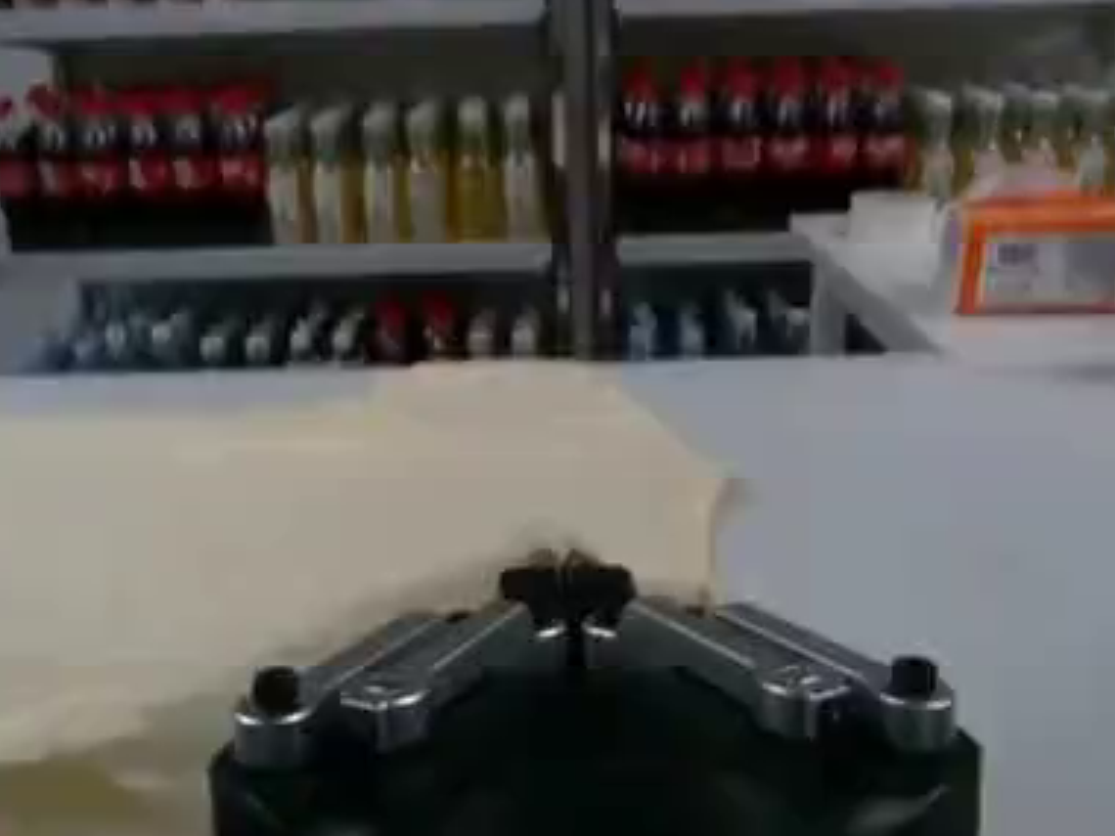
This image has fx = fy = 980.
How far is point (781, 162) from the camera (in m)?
1.44
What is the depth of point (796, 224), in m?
1.25
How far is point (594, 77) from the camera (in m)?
1.33
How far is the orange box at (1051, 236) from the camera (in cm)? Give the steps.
Real size ~ 10.6 cm
Edge pixels: (1051, 192), (1051, 312)
Size in the image = 312 - 192 = 120 px
Distance from the camera = focal length * real size / size in the image = 980 * 10.6 / 120 = 86.6 cm
